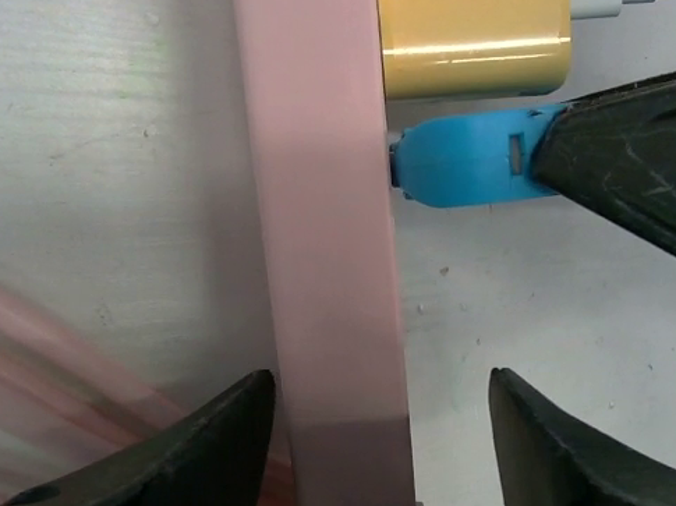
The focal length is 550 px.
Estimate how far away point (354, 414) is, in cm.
11.5
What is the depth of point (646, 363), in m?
0.262
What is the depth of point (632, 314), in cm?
24.8
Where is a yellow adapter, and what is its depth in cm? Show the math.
Position in the image: (474, 21)
Opposite edges: (381, 23), (569, 23)
Apparent span = 569 − 381 = 188 px
Real span ≈ 3.9 cm
Depth = focal length × real span / apparent span = 550 × 3.9 / 188 = 11.4 cm
